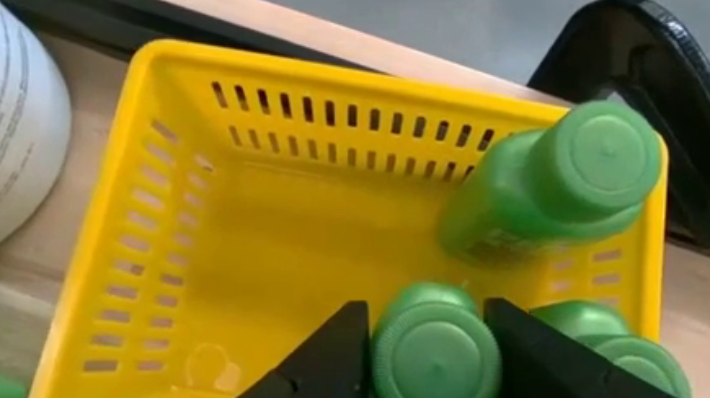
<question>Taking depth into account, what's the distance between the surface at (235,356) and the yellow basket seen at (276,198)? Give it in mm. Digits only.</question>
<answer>59</answer>
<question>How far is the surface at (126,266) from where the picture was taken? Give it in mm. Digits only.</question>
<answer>155</answer>
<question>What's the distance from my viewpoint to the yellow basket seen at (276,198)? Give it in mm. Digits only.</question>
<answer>200</answer>
